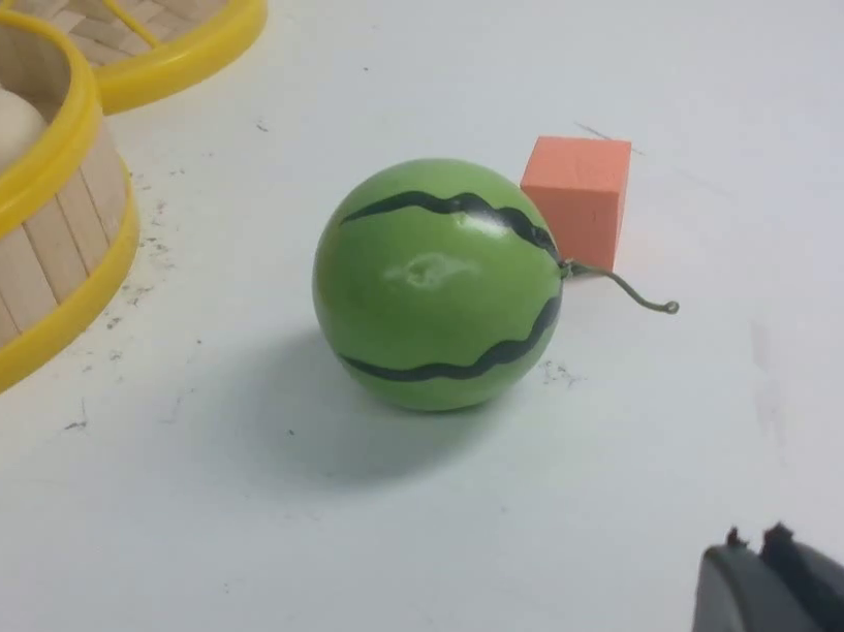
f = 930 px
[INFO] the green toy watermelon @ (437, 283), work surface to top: 75 mm.
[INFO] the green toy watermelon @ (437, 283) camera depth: 247 mm.
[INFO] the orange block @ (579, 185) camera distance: 313 mm.
